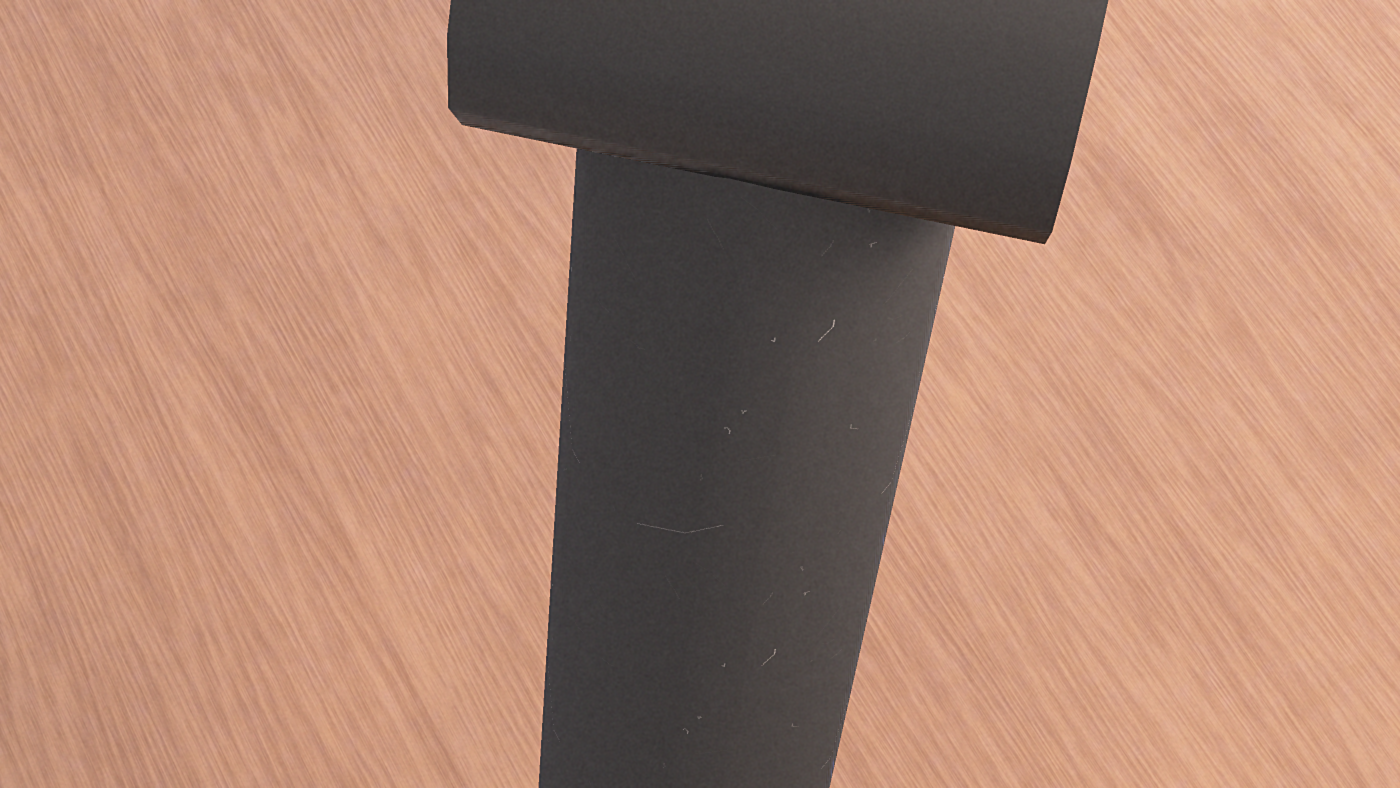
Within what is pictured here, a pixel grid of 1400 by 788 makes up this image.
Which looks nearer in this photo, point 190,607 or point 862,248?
point 862,248

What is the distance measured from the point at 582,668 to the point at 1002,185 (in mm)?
272

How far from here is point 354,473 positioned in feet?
4.632

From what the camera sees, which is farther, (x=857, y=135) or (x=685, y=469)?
(x=685, y=469)

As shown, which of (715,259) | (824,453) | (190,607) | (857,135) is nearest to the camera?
(857,135)

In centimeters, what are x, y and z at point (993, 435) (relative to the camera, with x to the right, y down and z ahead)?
(12.2, 1.7, 146.0)

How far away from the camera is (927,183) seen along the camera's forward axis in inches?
24.71

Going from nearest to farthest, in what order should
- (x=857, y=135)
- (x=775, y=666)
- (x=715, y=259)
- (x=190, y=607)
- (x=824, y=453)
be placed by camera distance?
(x=857, y=135)
(x=715, y=259)
(x=824, y=453)
(x=775, y=666)
(x=190, y=607)

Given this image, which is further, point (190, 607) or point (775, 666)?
point (190, 607)

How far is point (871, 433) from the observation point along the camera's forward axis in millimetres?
753

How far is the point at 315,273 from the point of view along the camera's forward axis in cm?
148.3

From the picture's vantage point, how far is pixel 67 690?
1327 millimetres

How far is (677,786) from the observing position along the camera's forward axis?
0.881m

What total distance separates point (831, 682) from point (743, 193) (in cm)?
22.9

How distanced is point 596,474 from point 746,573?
1.59 inches

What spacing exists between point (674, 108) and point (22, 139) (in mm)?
942

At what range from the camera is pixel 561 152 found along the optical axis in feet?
5.070

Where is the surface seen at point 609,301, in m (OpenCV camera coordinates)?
(-0.019, -0.019, 0.721)

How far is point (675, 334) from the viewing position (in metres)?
0.710

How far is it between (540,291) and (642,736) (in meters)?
0.640

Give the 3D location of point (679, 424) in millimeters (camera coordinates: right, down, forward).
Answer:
(-4, 6, 737)

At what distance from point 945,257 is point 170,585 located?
2.273 ft

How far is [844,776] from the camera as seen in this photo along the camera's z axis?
133.6 centimetres
